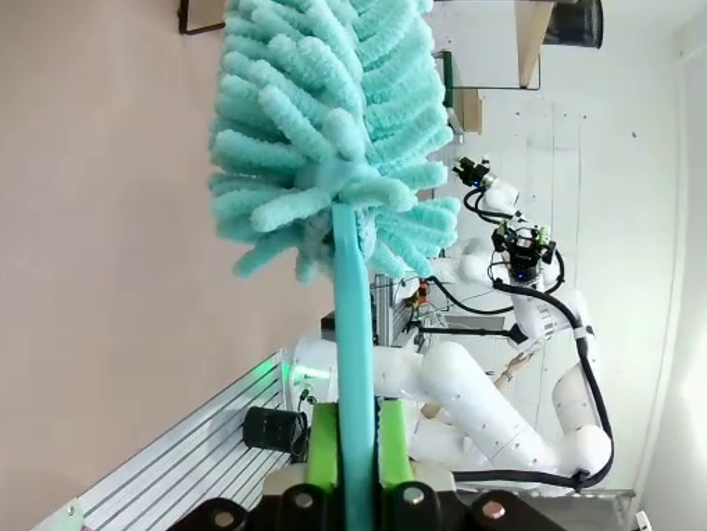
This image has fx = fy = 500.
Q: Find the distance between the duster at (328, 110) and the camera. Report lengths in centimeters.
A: 14.0 cm
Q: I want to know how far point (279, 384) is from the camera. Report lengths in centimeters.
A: 102.9 cm
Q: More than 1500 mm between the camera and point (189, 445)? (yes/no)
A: no
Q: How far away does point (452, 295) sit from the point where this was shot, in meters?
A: 2.307 m
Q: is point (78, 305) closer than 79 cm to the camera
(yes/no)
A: yes
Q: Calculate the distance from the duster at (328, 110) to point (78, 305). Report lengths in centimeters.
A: 28.3 cm
